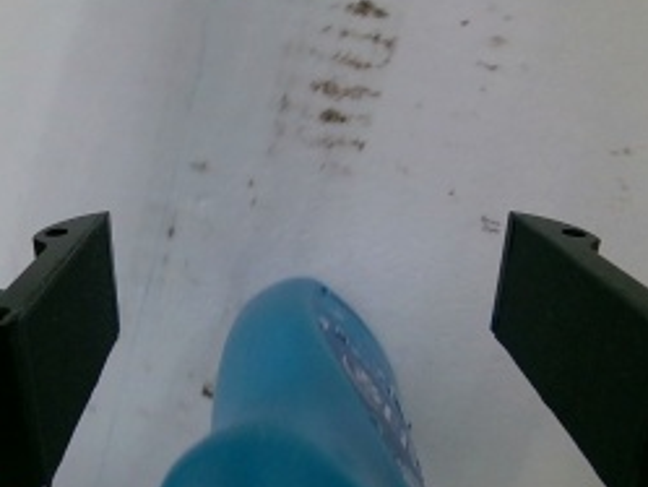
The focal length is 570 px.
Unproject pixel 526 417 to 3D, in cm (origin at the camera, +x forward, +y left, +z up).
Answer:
(26.1, -8.8, -7.7)

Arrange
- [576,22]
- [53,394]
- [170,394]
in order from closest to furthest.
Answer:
1. [53,394]
2. [576,22]
3. [170,394]

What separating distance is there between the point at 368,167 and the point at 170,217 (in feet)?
0.292

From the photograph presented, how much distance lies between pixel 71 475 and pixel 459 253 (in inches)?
8.27

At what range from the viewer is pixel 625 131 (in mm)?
243

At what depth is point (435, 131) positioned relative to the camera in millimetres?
241

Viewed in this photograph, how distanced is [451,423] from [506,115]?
0.444 feet

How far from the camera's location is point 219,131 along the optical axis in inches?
9.44

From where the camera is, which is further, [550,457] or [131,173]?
[550,457]

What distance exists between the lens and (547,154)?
24.4cm

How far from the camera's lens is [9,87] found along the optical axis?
0.769ft

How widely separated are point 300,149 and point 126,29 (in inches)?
3.57

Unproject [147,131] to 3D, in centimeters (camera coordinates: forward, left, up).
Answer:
(23.9, 7.8, 4.9)

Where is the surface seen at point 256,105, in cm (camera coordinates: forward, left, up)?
(23.8, 2.9, 5.9)

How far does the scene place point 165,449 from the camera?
0.857 feet

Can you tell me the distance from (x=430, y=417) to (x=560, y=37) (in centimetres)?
16.9

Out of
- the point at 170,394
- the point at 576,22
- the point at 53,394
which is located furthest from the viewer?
the point at 170,394

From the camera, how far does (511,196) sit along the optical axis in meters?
0.246

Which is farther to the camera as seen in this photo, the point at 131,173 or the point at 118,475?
the point at 118,475

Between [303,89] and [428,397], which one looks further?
[428,397]

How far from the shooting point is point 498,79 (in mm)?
239

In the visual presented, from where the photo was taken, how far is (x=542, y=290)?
100 millimetres

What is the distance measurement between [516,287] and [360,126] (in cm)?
14.0
